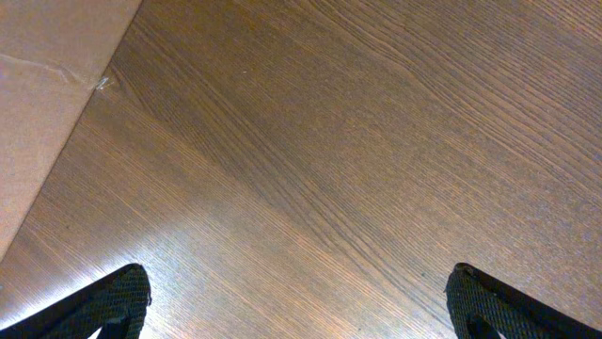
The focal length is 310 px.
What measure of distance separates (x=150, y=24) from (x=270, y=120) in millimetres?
162

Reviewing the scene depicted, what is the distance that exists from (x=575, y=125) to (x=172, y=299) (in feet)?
1.37

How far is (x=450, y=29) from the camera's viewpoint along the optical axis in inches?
10.37

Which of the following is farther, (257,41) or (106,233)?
(106,233)

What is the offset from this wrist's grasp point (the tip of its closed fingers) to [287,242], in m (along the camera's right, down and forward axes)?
(-0.014, 0.038, 0.208)

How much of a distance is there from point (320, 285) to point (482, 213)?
0.538ft

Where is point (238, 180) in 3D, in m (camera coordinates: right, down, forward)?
(-0.065, 0.010, 0.307)

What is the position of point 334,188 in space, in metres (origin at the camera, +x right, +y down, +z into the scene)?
(0.030, 0.017, 0.291)

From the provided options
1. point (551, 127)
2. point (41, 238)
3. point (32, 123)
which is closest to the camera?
point (551, 127)

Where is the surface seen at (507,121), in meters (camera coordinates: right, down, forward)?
(0.176, -0.043, 0.261)

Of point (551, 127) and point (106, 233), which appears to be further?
point (106, 233)

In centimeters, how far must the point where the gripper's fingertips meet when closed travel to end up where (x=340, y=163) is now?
20.1

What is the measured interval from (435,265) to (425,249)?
0.69 inches

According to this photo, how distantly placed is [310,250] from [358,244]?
0.154ft

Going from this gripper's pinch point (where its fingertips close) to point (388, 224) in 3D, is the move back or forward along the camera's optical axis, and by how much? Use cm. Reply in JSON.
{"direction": "forward", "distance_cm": 19.0}

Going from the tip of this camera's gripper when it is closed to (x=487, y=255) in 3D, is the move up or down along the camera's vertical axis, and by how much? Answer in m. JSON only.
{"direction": "down", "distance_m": 0.043}

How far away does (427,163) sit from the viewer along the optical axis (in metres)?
0.28

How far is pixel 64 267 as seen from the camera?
1.154ft

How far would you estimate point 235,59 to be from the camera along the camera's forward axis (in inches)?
11.75

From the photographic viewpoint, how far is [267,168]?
30.1 cm

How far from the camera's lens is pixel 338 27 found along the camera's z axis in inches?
11.01

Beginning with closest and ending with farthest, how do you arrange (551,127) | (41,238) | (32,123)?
1. (551,127)
2. (32,123)
3. (41,238)

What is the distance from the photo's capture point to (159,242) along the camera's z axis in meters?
0.33

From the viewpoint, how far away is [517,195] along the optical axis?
26.4 cm

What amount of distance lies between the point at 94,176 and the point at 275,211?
0.21m

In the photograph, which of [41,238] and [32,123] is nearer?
[32,123]

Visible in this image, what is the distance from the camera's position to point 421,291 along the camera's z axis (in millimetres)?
284
